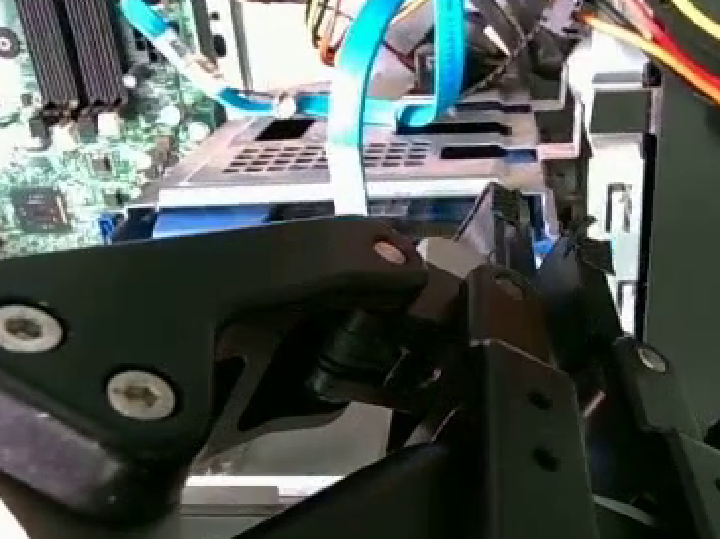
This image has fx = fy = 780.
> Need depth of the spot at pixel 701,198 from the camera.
Approximately 162 millimeters
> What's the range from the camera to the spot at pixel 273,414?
Approximately 105 millimeters
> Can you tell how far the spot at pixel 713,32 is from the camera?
Approximately 136 millimeters
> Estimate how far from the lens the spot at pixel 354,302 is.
Approximately 108 millimeters
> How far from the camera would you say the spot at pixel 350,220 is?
Approximately 117 millimeters
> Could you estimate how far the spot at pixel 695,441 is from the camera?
Approximately 98 millimeters
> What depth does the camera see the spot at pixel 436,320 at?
Approximately 115 millimeters
